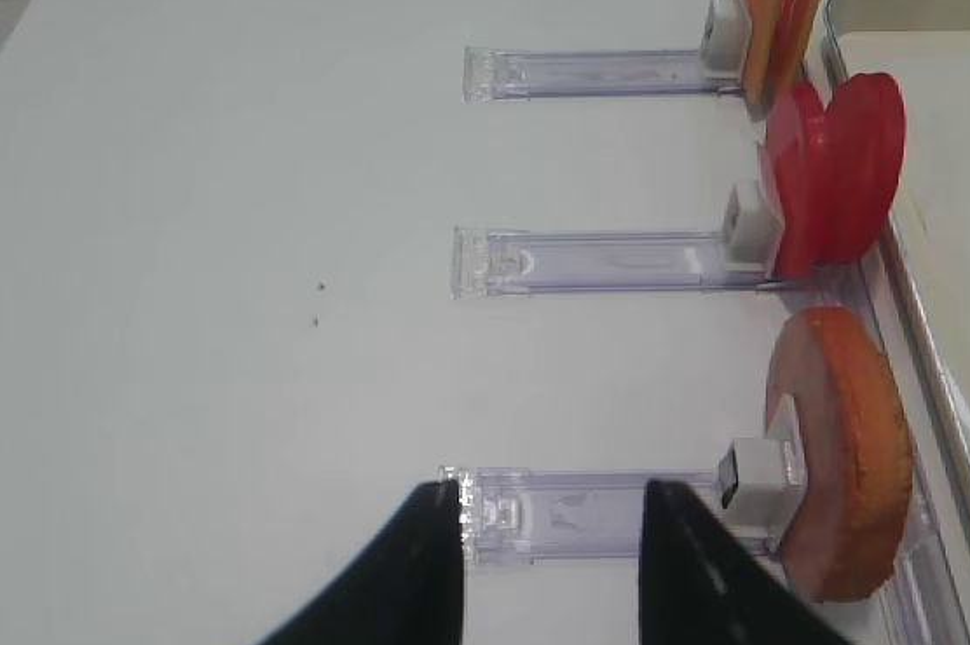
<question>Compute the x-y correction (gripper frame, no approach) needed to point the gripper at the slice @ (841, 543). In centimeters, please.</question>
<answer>Move the gripper 8.6 cm right and 8.1 cm down.</answer>
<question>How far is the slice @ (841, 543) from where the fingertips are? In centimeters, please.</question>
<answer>That's about 15.8 cm.</answer>
